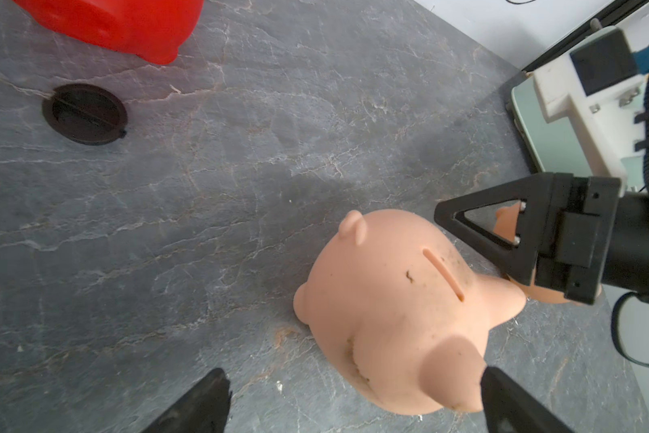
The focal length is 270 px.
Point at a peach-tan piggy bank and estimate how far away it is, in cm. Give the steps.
Pixel: (398, 309)
Edge pixels: (359, 392), (456, 249)
Span in the image = √((456 - 359)² + (392 - 249)²) = 173 px
Actual span ≈ 8.6 cm
Distance from the camera = focal length × actual span / span in the image = 270 × 8.6 / 173 = 13.4 cm
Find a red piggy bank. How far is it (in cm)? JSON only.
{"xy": [134, 14], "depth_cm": 13.6}
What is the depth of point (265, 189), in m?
0.208
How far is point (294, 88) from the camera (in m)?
0.251
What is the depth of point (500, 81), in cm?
54.0
